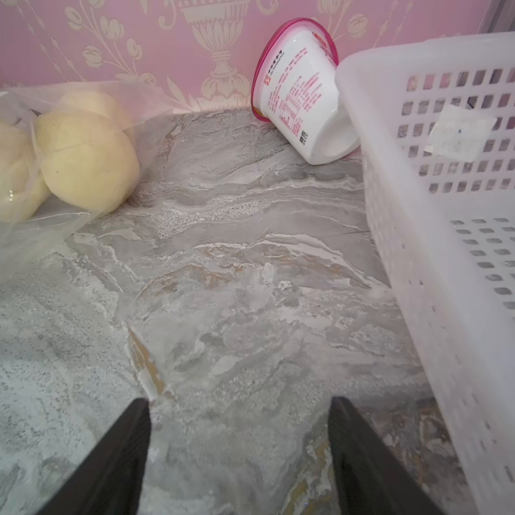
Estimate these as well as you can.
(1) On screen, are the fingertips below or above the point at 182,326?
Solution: below
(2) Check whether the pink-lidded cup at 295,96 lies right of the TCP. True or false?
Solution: true
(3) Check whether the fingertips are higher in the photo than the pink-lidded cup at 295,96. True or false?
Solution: false
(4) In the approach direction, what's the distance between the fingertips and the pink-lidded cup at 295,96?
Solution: around 24.3 centimeters
